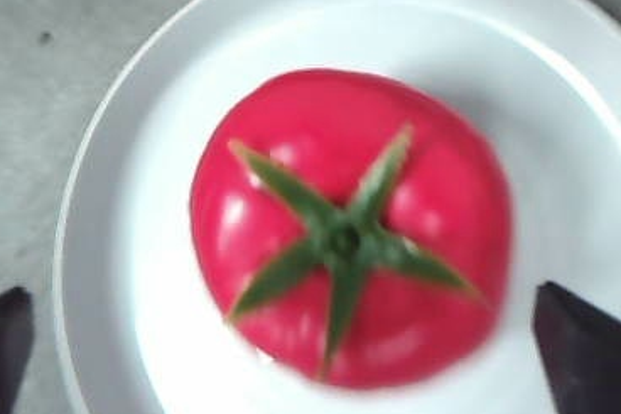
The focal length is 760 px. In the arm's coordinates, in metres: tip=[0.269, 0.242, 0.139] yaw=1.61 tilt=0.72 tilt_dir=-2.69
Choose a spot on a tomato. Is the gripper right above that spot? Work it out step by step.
Tomato: pixel (351, 227)
Where the gripper would land: (350, 318)
Offset right in the image ~ 0.001 m
Offset up in the image ~ 0.019 m
Image right, in the arm's axes = (cos(yaw), sin(yaw)) = (cos(1.61), sin(1.61)) = (-0.039, 0.999)
Image up, in the arm's axes = (-sin(yaw), cos(yaw)) = (-0.999, -0.039)
Move = offset right * image right + offset up * image up = 0.001 * (-0.039, 0.999) + 0.019 * (-0.999, -0.039) = (-0.019, 0.000) m
Goal = tip + move = (0.269, 0.242) + (-0.019, 0.000) = (0.250, 0.242) m
Distance to move = sqrt((-0.019)**2 + 0.000**2) = 0.019 m
Lined up (within 0.02 m)? 0.019 < 0.02, so yes
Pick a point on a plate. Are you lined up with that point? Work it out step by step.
Plate: pixel (608, 129)
Where the gripper would land: (350, 318)
Offset right in the image ~ 0.059 m
Offset up in the image ~ 0.053 m
Image right, in the arm's axes = (cos(yaw), sin(yaw)) = (cos(1.61), sin(1.61)) = (-0.039, 0.999)
Image up, in the arm's axes = (-sin(yaw), cos(yaw)) = (-0.999, -0.039)
Move = offset right * image right + offset up * image up = 0.059 * (-0.039, 0.999) + 0.053 * (-0.999, -0.039) = (-0.055, 0.057) m
Goal = tip + move = (0.269, 0.242) + (-0.055, 0.057) = (0.214, 0.299) m
Distance to move = sqrt((-0.055)**2 + 0.057**2) = 0.079 m
Lined up (within 0.02 m)? 0.079 >= 0.02, so no
